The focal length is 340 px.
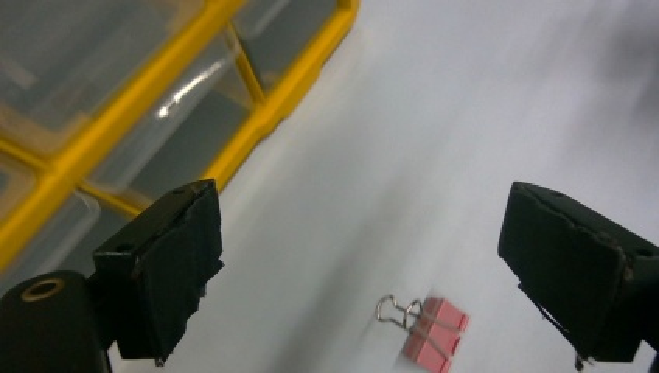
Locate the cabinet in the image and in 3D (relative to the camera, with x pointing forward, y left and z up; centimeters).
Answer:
(272,109), at (27.2, 4.6, 6.2)

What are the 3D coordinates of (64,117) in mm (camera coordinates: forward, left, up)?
(150, 118, 31)

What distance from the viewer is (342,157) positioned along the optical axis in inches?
10.84

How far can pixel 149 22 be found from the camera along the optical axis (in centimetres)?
16.2

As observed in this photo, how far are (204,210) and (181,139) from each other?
0.149 meters

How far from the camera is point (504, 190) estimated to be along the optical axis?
25.3 cm

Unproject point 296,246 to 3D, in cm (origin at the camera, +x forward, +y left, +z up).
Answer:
(25.1, 2.5, -4.4)

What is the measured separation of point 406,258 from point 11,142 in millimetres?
223

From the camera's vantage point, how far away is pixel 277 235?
0.840ft

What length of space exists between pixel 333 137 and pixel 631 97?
0.800 feet

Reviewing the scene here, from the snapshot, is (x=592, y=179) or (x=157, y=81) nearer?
(x=157, y=81)

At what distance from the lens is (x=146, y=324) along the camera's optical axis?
6.5cm

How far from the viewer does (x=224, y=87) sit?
0.748ft

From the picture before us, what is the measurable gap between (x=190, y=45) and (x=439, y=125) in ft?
0.635

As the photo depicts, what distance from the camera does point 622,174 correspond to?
0.815 feet

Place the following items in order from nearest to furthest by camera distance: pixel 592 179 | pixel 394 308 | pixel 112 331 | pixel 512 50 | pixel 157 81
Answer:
pixel 112 331 → pixel 157 81 → pixel 394 308 → pixel 592 179 → pixel 512 50

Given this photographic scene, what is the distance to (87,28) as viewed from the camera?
0.460 feet

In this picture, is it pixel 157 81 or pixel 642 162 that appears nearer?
pixel 157 81
